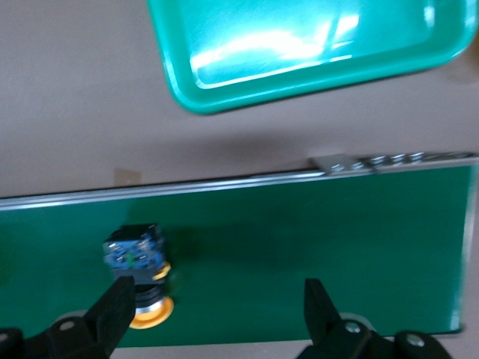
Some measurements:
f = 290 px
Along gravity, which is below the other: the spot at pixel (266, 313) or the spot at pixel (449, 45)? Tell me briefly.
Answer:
It's the spot at pixel (449, 45).
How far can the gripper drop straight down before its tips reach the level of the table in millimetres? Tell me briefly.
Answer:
The tips are 142 mm up.
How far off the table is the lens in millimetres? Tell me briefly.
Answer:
It's 282 mm up.
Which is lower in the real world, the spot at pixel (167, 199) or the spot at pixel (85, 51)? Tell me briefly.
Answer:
The spot at pixel (85, 51) is lower.
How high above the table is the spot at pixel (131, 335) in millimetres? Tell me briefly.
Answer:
Its height is 73 mm.
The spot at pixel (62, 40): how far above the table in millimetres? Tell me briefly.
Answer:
It's 0 mm up.
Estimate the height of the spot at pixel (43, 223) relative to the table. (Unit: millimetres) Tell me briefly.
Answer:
It's 72 mm up.
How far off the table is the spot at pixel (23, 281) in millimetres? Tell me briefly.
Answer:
It's 72 mm up.
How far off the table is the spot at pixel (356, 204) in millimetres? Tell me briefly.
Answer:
It's 70 mm up.
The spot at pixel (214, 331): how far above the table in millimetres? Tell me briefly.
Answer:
Its height is 72 mm.
